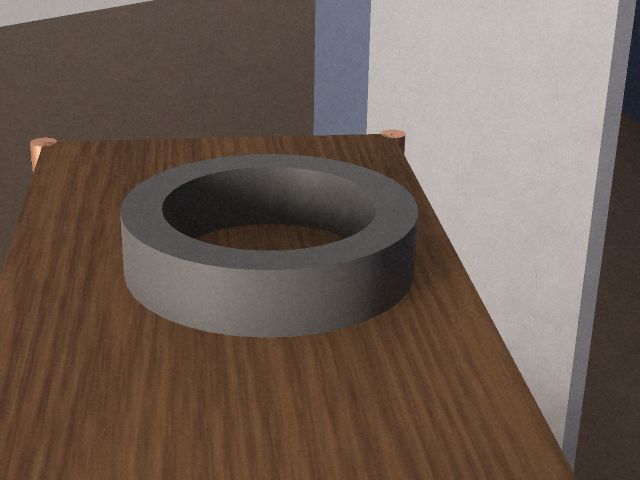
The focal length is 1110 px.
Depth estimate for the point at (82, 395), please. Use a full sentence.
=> The camera is separated from the point at (82, 395) by 32.4 cm.
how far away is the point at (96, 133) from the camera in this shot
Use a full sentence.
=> From the viewpoint of this photo, the point at (96, 133) is 395.4 cm away.
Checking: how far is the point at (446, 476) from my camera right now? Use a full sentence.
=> The camera is separated from the point at (446, 476) by 29.1 cm.
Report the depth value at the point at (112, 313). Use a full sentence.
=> The range from the camera to the point at (112, 313) is 37.0 cm.
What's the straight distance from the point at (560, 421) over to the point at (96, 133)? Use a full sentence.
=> Between the point at (560, 421) and the point at (96, 133), the distance is 276.9 cm.
